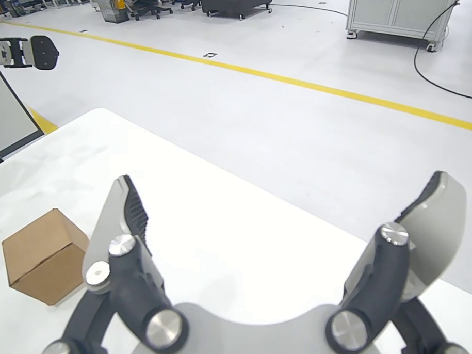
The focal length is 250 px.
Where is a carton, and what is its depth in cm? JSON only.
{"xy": [45, 254], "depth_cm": 29.5}
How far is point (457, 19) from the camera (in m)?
3.21
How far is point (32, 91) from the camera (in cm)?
205.9
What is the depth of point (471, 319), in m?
0.28
